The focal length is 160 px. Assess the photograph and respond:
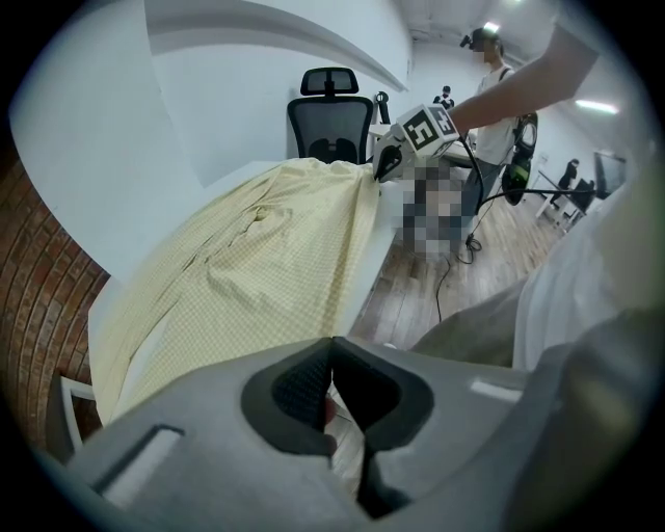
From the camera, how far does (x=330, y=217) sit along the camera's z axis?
0.882ft

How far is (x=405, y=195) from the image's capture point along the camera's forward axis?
319mm

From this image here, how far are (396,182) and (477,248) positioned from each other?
1.456m

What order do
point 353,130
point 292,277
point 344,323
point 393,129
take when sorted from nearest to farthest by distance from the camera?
point 344,323 < point 292,277 < point 393,129 < point 353,130

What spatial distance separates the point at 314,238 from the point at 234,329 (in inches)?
6.60

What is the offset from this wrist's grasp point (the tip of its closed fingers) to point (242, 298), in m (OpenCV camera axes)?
(-0.122, -0.006, 0.072)

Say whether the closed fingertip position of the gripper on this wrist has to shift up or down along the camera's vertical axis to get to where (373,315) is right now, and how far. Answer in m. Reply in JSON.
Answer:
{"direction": "down", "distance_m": 0.273}

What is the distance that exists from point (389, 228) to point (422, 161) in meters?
0.158

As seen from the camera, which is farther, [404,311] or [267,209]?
[404,311]

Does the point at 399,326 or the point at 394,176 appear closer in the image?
the point at 394,176

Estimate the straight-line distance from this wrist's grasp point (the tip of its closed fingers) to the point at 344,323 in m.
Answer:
0.062

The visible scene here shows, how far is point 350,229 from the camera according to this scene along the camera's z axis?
0.833ft

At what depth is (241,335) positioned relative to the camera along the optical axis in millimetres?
157

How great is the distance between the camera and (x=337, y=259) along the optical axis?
0.719ft

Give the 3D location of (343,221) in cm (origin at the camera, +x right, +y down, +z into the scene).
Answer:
(2.0, -7.0, 26.4)

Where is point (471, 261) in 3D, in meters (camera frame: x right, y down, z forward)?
(1.199, -0.008, 1.089)

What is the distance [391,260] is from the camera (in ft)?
3.791

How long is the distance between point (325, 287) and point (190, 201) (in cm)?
53.4

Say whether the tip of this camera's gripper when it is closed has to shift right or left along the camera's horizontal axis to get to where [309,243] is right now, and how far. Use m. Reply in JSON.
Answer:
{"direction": "left", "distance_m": 0.042}

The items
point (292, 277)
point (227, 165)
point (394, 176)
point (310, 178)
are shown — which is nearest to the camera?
point (292, 277)

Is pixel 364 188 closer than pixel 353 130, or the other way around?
pixel 364 188

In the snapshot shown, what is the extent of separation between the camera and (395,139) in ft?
0.818

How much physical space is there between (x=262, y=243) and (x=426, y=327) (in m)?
1.019

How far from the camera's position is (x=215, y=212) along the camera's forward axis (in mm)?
300

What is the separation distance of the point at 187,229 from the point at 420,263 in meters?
1.318

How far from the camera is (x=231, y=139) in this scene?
55.6 cm

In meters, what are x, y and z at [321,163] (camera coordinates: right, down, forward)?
(-0.030, -0.285, 0.408)
